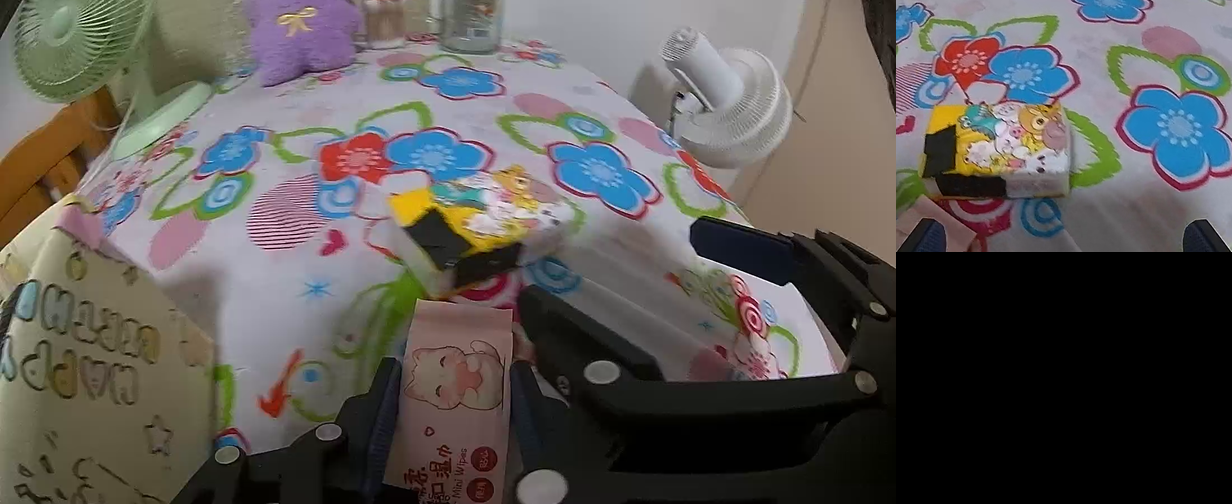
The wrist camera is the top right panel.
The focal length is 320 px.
To grasp the yellow cartoon tissue pack located at (1003,148), the gripper must open about 5.0 centimeters.
The yellow cartoon tissue pack located at (1003,148) appears at a camera distance of 15.2 centimeters.
